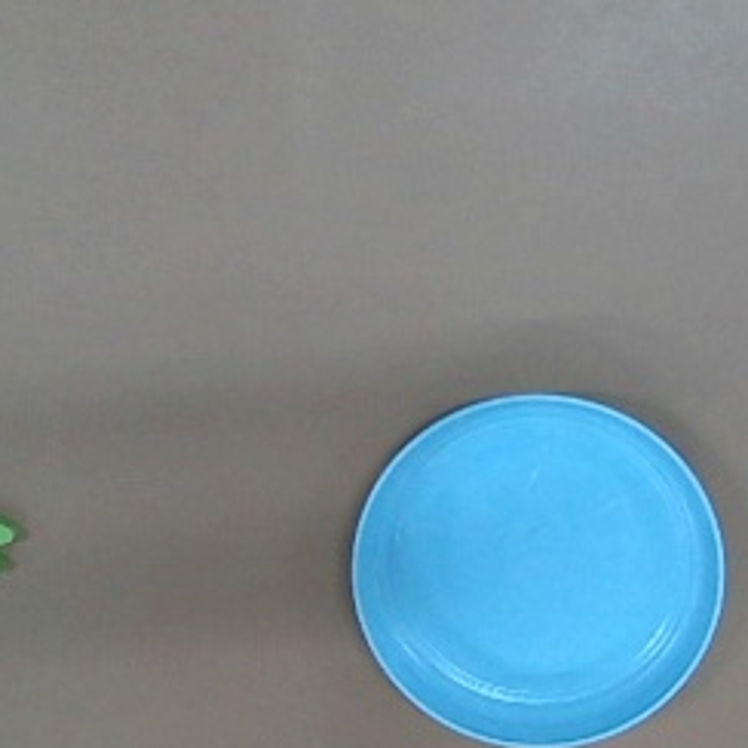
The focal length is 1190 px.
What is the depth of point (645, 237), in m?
0.621
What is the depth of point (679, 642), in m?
0.640
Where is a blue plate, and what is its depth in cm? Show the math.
Pixel: (541, 568)
Endpoints: (354, 571), (721, 571)
Apparent span = 721 − 354 = 367 px
Actual span ≈ 19.6 cm
Depth = focal length × actual span / apparent span = 1190 × 19.6 / 367 = 63.6 cm
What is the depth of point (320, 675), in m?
0.667
